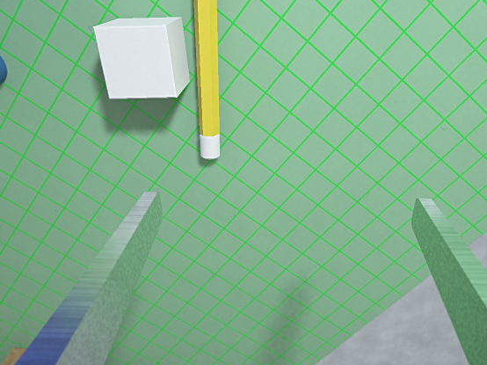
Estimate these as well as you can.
Q1. Does reaching the pencil mean moving the hand left or right?
A1. left

Q2. Does reaching the point at <430, 196> mean moving the hand left or right?
A2. right

Q3. Does reaching the cube near <143, 57> mean moving the hand left or right?
A3. left

Q4. Does reaching the point at <360, 64> mean moving the hand left or right?
A4. right

Q5. Does reaching the point at <368, 219> mean moving the hand left or right?
A5. right

